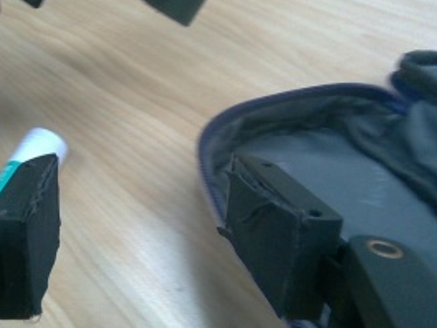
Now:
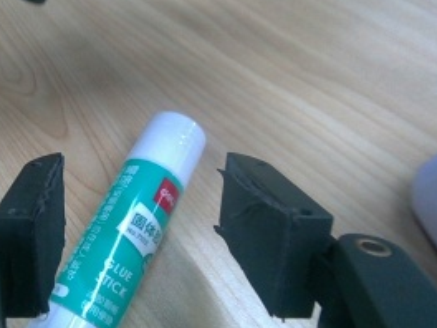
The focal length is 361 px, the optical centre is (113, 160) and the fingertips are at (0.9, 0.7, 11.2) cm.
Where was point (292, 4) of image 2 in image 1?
[150, 45]
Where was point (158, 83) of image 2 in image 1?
[45, 110]
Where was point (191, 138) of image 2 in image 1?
[54, 145]
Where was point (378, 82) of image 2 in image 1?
[201, 97]
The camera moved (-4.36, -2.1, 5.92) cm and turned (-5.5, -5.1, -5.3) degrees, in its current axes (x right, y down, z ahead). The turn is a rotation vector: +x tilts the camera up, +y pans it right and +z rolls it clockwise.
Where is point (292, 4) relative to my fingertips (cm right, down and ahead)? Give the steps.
Same point in image 1: (150, 45)
Lens distortion: small
With the camera's turn undone = (150, 45) rotated by (5.5, 5.1, 5.3) degrees = (198, 9)
Disparity in x = 198 - 292 = -94 px
Pixels from centre = 198 - 113 = 85 px
Depth = (focal length * move right - pixels from centre * move ahead) / disparity = (361 * (-4.36) - 85 * 5.92) / (-94) = (-1573.96 - 503.2) / (-94) = -2077.16 / (-94) = 22.1 cm
Right of the camera = (x - centre x) * depth / focal length = (292 - 113) * 22.1 / 361 = 11.0 cm
Down from the camera = (y - centre y) * depth / focal length = (4 - 160) * 22.1 / 361 = -9.6 cm
From the fingertips = (right, down, depth) - fingertips = (11.0, -9.6, 22.1) - (0.9, 0.7, 11.2) = (10.1, -10.3, 10.9) cm
If I closed now, would that point be between the fingertips? no
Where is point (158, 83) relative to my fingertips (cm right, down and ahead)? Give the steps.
Same point in image 1: (45, 110)
Lens distortion: small
With the camera's turn undone = (45, 110) rotated by (5.5, 5.1, 5.3) degrees = (83, 70)
Disparity in x = 83 - 158 = -75 px
Pixels from centre = 83 - 113 = -30 px
Depth = (focal length * move right - pixels from centre * move ahead) / disparity = (361 * (-4.36) - (-30) * 5.92) / (-75) = (-1573.96 - (-177.6)) / (-75) = -1396.36 / (-75) = 18.6 cm
Right of the camera = (x - centre x) * depth / focal length = (158 - 113) * 18.6 / 361 = 2.3 cm
Down from the camera = (y - centre y) * depth / focal length = (83 - 160) * 18.6 / 361 = -4.0 cm
From the fingertips = (right, down, depth) - fingertips = (2.3, -4.0, 18.6) - (0.9, 0.7, 11.2) = (1.4, -4.7, 7.4) cm
If I closed now, would that point be between the fingertips? no
